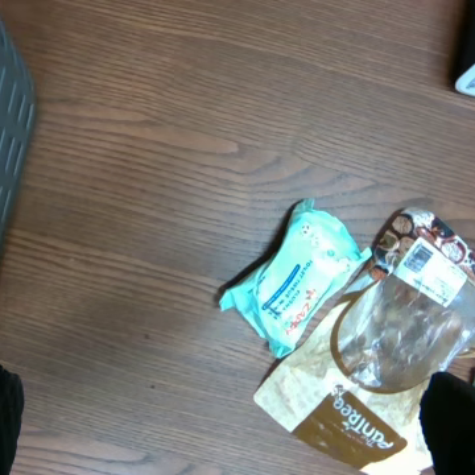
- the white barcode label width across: 4.9 cm
